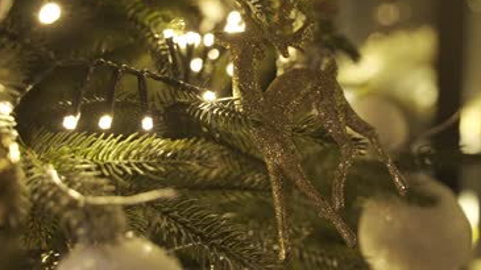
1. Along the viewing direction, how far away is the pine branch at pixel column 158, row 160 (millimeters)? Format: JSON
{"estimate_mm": 625}
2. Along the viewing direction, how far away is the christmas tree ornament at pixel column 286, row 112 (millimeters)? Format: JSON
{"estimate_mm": 632}
